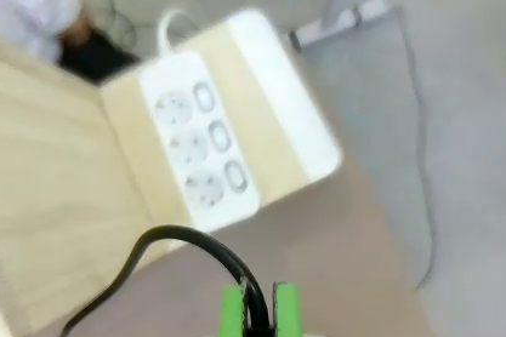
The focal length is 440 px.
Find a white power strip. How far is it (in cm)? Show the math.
Position in the image: (212, 175)
Opposite edges: (164, 55), (232, 223)
Apparent size = sqrt((232 - 164)^2 + (223 - 55)^2) = 181 px
Physical size: about 18.1 cm
Depth = focal length * physical size / apparent size = 440 * 18.1 / 181 = 44.0 cm
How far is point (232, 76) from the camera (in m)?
0.46
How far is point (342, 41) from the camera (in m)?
1.44
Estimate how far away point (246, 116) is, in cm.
45.4
